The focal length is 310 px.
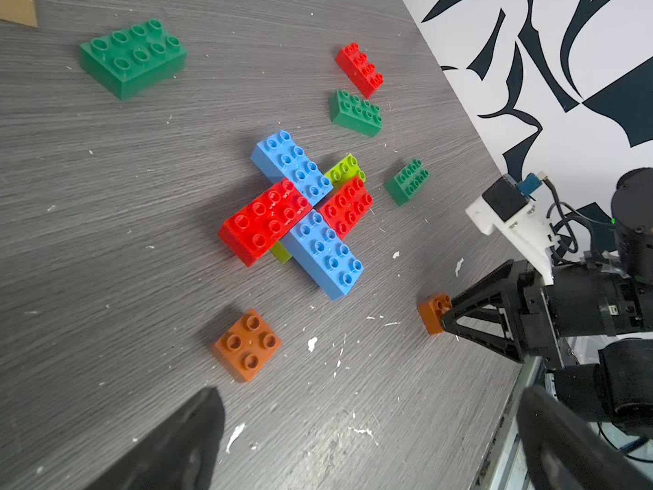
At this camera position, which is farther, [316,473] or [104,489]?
[316,473]

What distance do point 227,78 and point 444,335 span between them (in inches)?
13.23

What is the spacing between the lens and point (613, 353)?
321mm

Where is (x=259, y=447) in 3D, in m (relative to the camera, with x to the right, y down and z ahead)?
(-0.042, 0.123, 0.215)

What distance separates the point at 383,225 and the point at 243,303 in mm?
178

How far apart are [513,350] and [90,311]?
302 mm

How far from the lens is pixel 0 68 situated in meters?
0.216

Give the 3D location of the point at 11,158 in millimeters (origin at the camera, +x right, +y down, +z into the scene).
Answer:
(-181, -48, 203)

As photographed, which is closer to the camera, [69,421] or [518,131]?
[69,421]

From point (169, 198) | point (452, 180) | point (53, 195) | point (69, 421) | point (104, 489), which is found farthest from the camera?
point (452, 180)

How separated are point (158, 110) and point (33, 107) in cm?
7.0

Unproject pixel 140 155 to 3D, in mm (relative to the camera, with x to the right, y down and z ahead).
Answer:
(-132, -61, 240)

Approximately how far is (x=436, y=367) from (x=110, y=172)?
0.322 metres

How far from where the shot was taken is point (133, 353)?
0.655 feet

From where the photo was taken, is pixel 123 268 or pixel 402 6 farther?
pixel 402 6

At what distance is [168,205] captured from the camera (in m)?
0.238

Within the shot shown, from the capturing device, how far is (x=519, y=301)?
0.235 metres

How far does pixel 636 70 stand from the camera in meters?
0.431

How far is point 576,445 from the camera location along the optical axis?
0.063 m

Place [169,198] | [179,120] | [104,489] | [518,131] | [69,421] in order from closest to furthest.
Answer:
1. [104,489]
2. [69,421]
3. [169,198]
4. [179,120]
5. [518,131]

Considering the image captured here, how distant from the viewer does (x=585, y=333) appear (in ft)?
0.743

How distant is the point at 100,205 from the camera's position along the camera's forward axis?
21.7cm

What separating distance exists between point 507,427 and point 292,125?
398 mm
